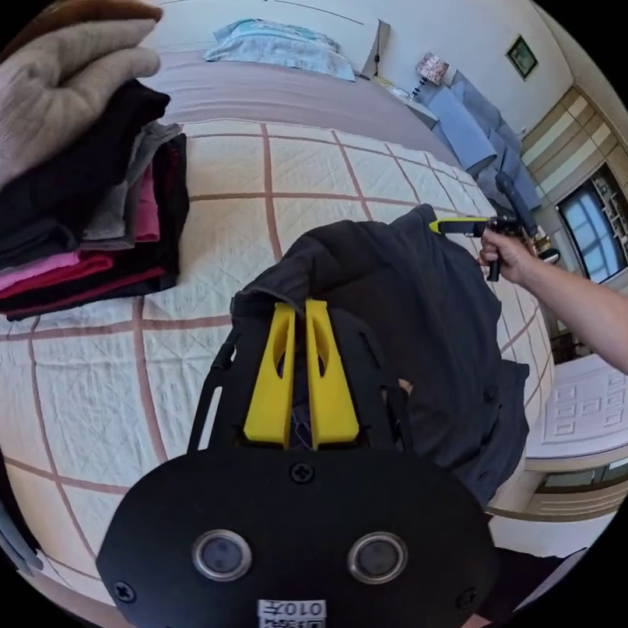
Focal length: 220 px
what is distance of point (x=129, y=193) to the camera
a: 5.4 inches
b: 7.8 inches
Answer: a
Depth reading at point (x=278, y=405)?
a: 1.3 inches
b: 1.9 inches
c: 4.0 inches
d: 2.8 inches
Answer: d
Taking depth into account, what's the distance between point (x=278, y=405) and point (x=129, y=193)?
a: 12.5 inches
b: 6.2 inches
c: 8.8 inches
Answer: c
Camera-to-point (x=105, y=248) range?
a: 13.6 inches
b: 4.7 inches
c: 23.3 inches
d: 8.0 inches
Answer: b
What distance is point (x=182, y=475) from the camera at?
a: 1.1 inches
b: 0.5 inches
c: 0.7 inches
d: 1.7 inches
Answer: d
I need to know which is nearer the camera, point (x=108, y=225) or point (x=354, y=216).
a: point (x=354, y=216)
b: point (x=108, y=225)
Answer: b
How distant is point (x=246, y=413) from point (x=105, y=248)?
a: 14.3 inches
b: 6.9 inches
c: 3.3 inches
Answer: b
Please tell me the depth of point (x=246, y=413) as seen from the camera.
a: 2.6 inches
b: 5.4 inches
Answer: a
